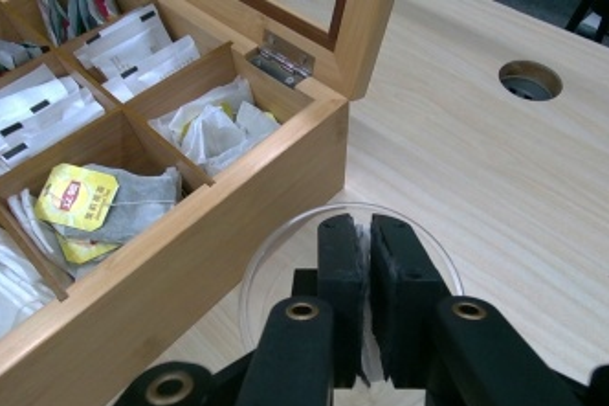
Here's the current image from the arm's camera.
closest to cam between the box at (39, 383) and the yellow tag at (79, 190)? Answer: Out of the box at (39, 383) and the yellow tag at (79, 190), closest to the camera is the box.
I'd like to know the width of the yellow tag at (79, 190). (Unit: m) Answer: The yellow tag at (79, 190) has a width of 0.031 m.
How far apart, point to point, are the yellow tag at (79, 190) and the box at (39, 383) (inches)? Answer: The distance of the yellow tag at (79, 190) from the box at (39, 383) is about 3.3 in.
